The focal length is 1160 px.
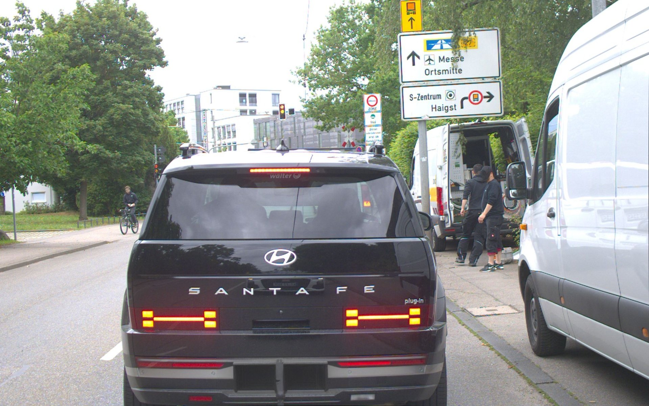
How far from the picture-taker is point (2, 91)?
32.4 metres

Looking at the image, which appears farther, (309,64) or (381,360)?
(309,64)

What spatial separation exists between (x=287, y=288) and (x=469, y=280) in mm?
11906

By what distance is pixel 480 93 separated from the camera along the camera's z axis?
22757 mm

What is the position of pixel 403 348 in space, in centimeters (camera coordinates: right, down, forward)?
(42, 77, 601)

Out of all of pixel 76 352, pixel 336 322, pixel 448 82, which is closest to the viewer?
pixel 336 322

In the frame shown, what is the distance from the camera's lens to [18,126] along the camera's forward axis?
109 feet

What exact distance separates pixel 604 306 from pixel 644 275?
0.97 m

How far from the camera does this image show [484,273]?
61.2 feet

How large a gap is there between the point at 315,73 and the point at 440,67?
40.2 m

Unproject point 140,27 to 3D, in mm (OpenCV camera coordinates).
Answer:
(-9254, -8637, 58792)

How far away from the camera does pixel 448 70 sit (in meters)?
22.9

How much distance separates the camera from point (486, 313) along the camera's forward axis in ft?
43.1

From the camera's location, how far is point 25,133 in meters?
35.5

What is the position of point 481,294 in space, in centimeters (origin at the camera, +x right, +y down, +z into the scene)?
(210, 126, 1536)

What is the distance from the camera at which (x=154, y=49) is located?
59166 millimetres

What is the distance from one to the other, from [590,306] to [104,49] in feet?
173

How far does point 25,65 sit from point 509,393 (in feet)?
94.1

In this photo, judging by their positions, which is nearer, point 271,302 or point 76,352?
point 271,302

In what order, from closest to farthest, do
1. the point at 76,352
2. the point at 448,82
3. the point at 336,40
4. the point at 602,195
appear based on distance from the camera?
the point at 602,195, the point at 76,352, the point at 448,82, the point at 336,40

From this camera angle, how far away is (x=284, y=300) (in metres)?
5.88

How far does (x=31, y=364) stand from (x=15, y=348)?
1.15m

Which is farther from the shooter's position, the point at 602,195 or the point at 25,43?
the point at 25,43
